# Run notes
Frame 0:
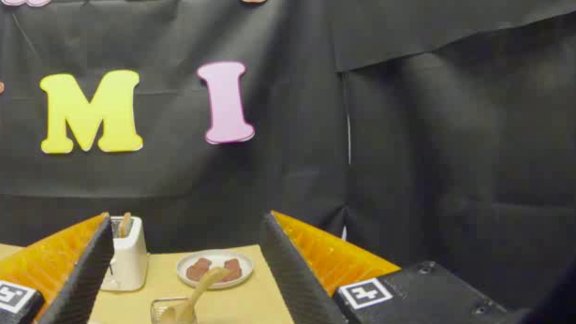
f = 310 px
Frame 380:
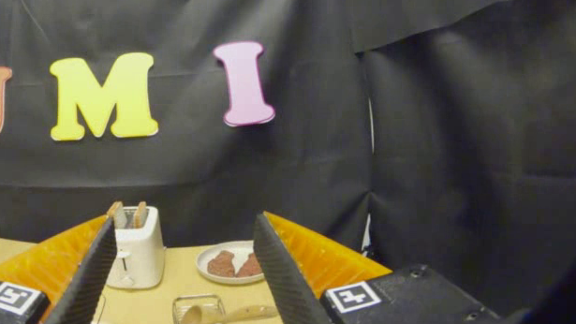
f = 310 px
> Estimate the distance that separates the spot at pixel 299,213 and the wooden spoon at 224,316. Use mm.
676 mm.
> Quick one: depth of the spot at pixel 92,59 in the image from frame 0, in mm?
782 mm.
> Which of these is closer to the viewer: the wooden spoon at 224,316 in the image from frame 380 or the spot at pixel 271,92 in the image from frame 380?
The wooden spoon at 224,316 in the image from frame 380.
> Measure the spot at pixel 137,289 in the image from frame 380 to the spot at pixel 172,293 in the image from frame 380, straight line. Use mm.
80 mm.
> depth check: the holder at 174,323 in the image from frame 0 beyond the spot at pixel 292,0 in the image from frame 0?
No.
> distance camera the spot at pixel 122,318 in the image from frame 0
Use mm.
489 mm.
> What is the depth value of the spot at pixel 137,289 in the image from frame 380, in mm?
542 mm.
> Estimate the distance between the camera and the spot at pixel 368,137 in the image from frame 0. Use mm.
1012 mm.
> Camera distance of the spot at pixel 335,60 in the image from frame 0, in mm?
1061 mm.
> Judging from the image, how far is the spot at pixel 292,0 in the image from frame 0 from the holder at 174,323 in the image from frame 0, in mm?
1193 mm.
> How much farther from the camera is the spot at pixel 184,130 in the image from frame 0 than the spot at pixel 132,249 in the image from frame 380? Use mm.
403 mm.
